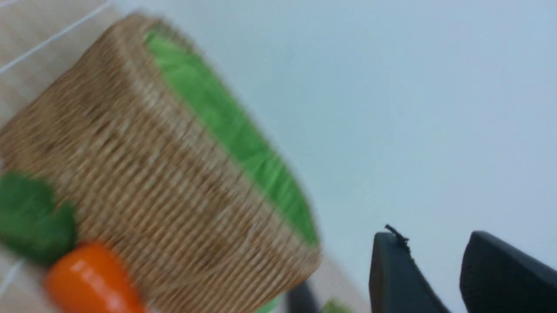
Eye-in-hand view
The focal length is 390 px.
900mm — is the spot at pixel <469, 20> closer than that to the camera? Yes
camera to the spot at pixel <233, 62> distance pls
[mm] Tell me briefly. Looking through the camera, the spot at pixel <233, 62> is about 720mm away.
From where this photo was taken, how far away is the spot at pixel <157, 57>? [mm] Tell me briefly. The distance between the lens and the spot at pixel <157, 57> is 353mm.
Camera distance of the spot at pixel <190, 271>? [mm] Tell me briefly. The camera is separated from the spot at pixel <190, 271> by 305mm.
